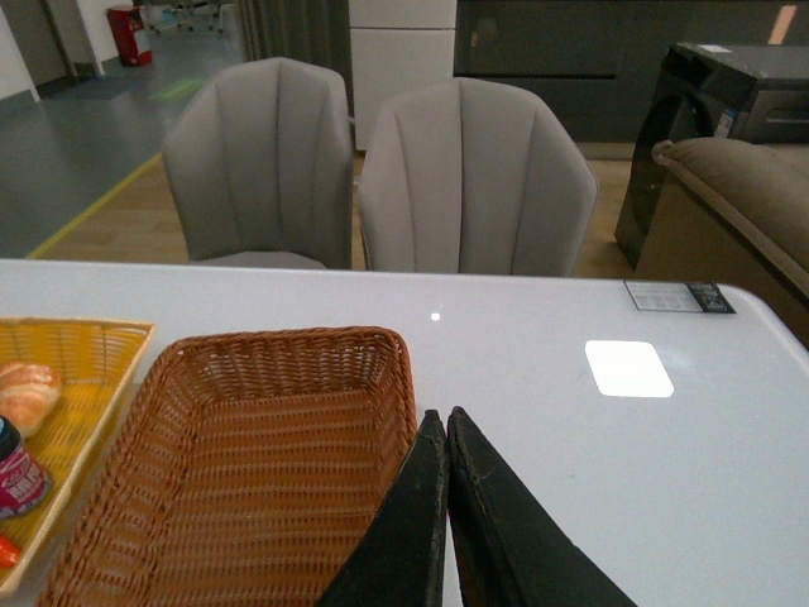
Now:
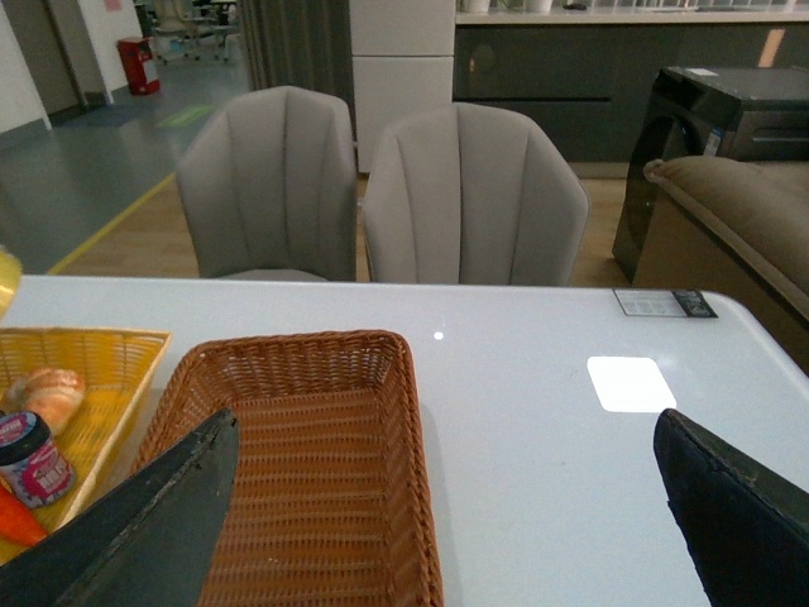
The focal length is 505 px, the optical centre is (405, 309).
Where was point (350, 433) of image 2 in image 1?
[341, 439]
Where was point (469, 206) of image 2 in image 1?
[471, 189]
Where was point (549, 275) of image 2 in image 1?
[553, 261]
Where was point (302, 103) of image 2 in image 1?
[296, 76]
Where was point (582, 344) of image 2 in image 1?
[591, 341]
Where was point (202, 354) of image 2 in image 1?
[181, 352]
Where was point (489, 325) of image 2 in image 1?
[492, 318]
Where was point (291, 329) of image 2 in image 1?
[280, 321]
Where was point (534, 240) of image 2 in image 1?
[538, 226]
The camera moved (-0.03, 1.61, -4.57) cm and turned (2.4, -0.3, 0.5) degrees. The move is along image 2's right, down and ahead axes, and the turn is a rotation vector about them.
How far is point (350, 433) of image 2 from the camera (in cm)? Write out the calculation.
Match in image 1: (341, 439)
Lens distortion: small
Corrected for the turn = (341, 439) rotated by (-2.4, 0.3, -0.5) degrees = (344, 462)
Parallax in y = 462 - 433 = 29 px
Pixels from centre = 462 - 309 = 153 px
Depth = (focal length * move down - pixels from centre * move ahead) / parallax = (505 * 1.61 - 153 * (-4.57)) / 29 = (813.05 - (-699.21)) / 29 = 1512.26 / 29 = 52.1 cm
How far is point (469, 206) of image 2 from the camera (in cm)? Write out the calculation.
Match in image 1: (471, 189)
Lens distortion: small
Corrected for the turn = (471, 189) rotated by (-2.4, 0.3, -0.5) degrees = (472, 210)
Parallax in y = 210 - 206 = 4 px, too small to triangulate
Depth by eye ~ 103.1 cm
